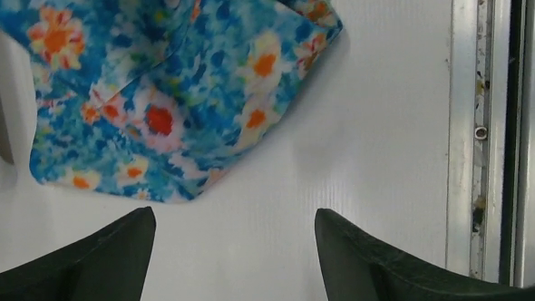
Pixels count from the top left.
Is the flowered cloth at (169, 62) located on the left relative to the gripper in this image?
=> yes
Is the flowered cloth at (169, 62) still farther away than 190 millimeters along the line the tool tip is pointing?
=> no
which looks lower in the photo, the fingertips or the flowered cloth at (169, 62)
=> the fingertips
